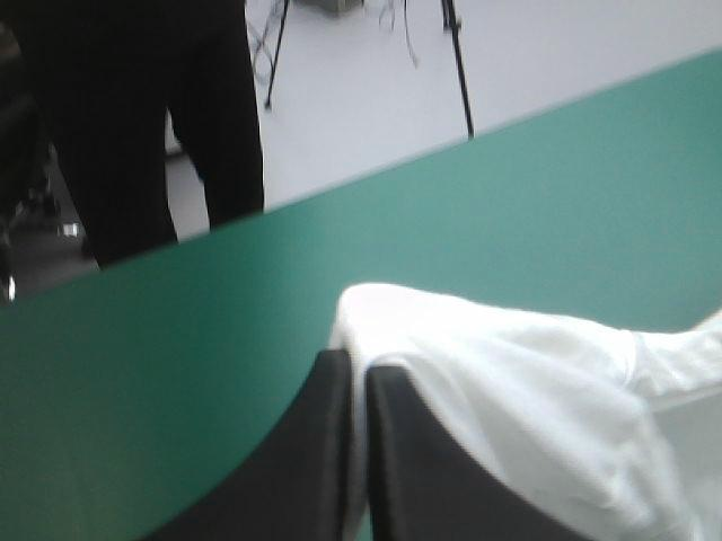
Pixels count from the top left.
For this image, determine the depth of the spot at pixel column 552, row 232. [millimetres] 654
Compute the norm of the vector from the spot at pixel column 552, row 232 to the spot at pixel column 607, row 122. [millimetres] 219
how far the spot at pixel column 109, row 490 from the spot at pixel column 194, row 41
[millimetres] 642
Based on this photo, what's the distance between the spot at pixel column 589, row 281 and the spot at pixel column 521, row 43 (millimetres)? 1814
